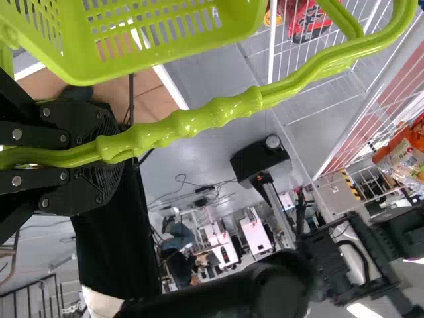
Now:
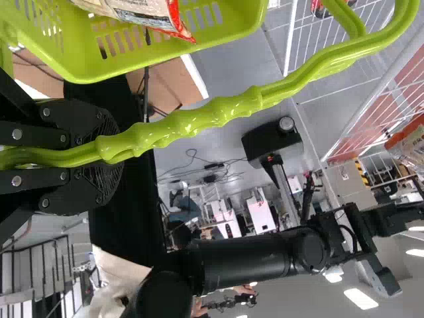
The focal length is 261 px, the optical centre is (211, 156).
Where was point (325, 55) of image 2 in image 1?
moved
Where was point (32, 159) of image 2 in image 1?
on the gripper
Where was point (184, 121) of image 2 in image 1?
moved
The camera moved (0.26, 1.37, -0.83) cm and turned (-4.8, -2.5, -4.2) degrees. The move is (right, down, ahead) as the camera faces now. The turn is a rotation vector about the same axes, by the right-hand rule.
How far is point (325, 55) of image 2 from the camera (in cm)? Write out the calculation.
Same point in image 1: it moved, so can't triangulate
Estimated depth ≈ 16.6 cm
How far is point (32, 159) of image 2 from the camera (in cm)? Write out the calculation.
Same point in image 1: it moves with the camera, so can't triangulate
Estimated depth ≈ 13.4 cm
